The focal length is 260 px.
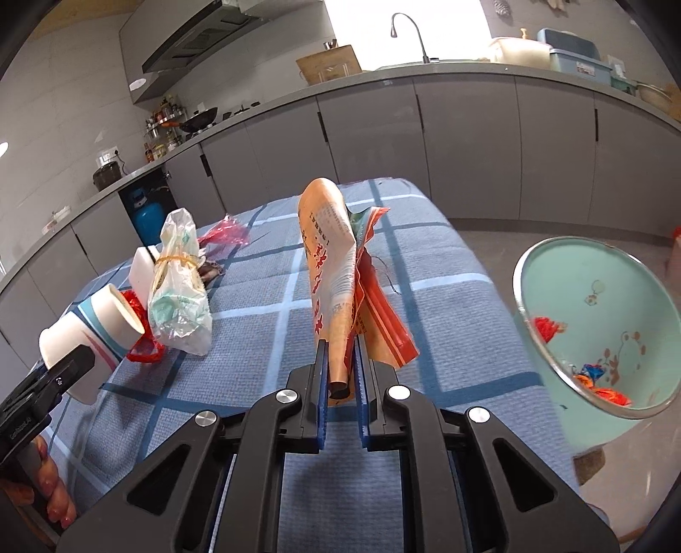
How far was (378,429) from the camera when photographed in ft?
0.212

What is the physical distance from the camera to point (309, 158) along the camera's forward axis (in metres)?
1.171

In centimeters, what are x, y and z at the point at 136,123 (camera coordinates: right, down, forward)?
(-181.7, -141.1, 152.8)

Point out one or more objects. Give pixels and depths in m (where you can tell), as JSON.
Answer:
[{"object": "mint-green basin", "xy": [596, 306]}, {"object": "blue checked cloth", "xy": [425, 277], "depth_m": 0.219}, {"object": "tied clear plastic bag", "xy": [178, 289]}, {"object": "orange snack wrapper", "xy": [332, 277], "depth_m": 0.138}]

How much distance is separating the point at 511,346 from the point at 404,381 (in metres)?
0.075

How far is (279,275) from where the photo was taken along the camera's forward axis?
279 millimetres

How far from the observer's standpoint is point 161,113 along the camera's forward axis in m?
1.594

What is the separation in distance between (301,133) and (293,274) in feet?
3.538

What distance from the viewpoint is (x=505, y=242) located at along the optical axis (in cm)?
101.9

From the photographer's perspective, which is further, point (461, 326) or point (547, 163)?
point (547, 163)

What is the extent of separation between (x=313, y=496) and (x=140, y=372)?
0.215 metres

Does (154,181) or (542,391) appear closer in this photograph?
(542,391)

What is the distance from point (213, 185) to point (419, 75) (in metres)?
1.321

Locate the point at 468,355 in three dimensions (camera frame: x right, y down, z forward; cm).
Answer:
(8.4, 4.8, 14.8)

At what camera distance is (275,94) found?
1473mm

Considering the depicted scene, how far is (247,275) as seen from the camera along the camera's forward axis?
0.296 meters

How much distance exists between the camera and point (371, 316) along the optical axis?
0.121 metres

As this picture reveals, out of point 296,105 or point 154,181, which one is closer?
point 296,105
